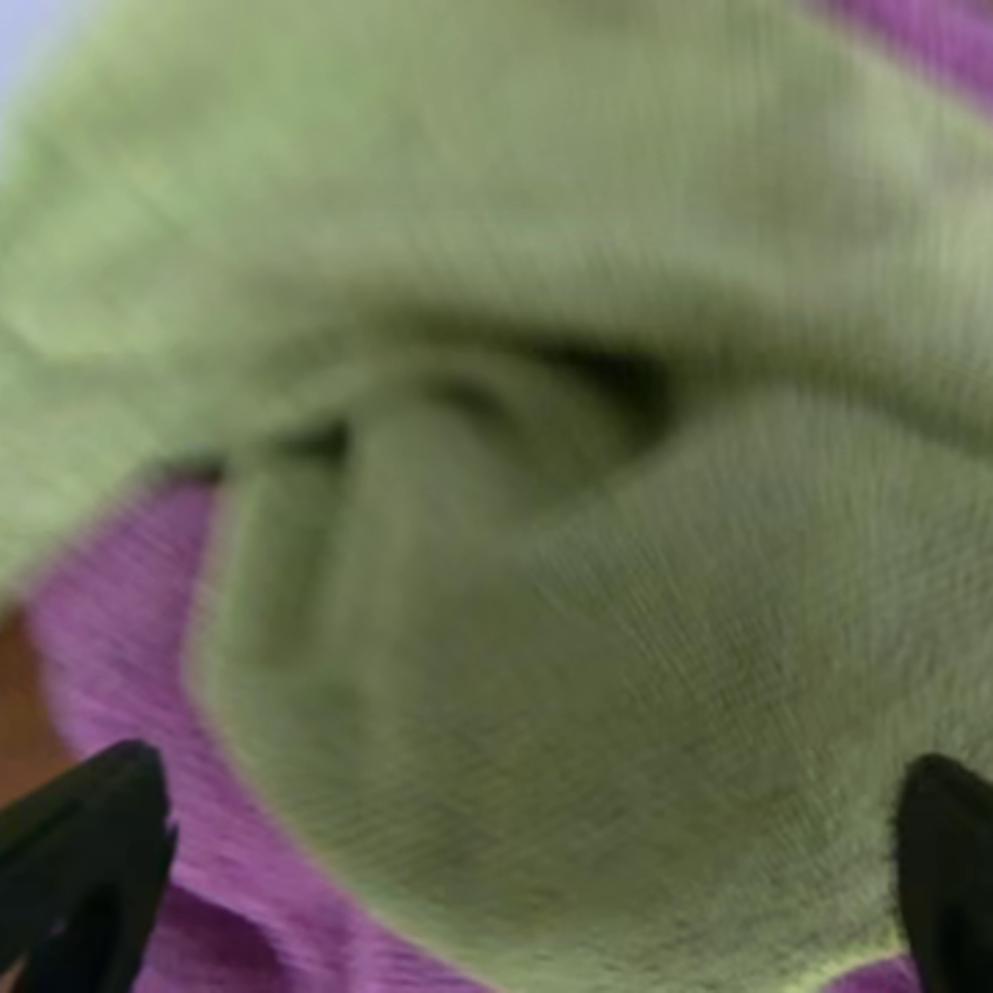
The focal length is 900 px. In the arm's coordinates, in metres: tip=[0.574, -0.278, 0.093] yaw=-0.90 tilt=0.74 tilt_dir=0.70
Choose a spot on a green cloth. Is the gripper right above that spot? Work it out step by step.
Green cloth: at (450, 244)
Where the gripper would land: (529, 813)
Error right in the picture ~ -0.016 m
Error up in the picture ~ 0.098 m
Picture right, in the arm's axes = (cos(yaw), sin(yaw)) = (cos(-0.90), sin(-0.90)) = (0.622, -0.783)
Picture up, in the arm's axes = (-sin(yaw), cos(yaw)) = (0.783, 0.622)
Move = error right * picture right + error up * picture up = -0.016 * (0.622, -0.783) + 0.098 * (0.783, 0.622) = (0.067, 0.073) m
Target = tip + move = (0.574, -0.278) + (0.067, 0.073) = (0.641, -0.205) m
Length of the move = sqrt(0.067**2 + 0.073**2) = 0.099 m
Lined up (within 0.02 m)? 0.099 >= 0.02, so no
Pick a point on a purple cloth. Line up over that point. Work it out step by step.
Purple cloth: at (266, 933)
Where the gripper would land: (529, 813)
Error right in the picture ~ -0.047 m
Error up in the picture ~ -0.022 m
Picture right, in the arm's axes = (cos(yaw), sin(yaw)) = (cos(-0.90), sin(-0.90)) = (0.622, -0.783)
Picture up, in the arm's axes = (-sin(yaw), cos(yaw)) = (0.783, 0.622)
Move = error right * picture right + error up * picture up = -0.047 * (0.622, -0.783) + (-0.022) * (0.783, 0.622) = (-0.046, 0.023) m
Target = tip + move = (0.574, -0.278) + (-0.046, 0.023) = (0.528, -0.255) m
Length of the move = sqrt((-0.046)**2 + 0.023**2) = 0.051 m
Lined up to begin with (within 0.02 m)? 0.051 >= 0.02, so no
